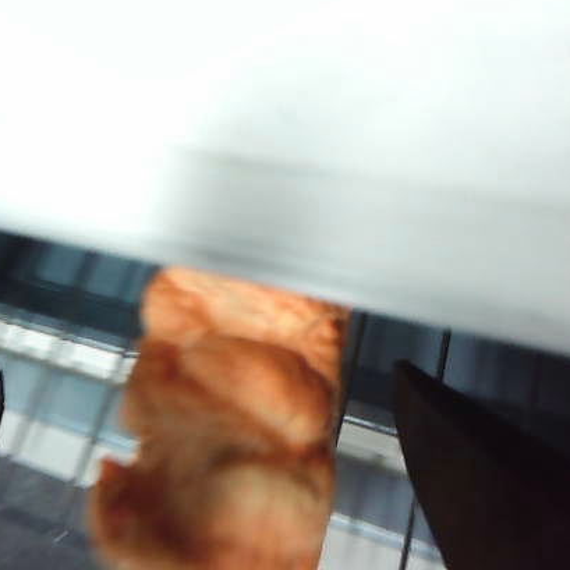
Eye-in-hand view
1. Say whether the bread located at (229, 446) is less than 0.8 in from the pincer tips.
no
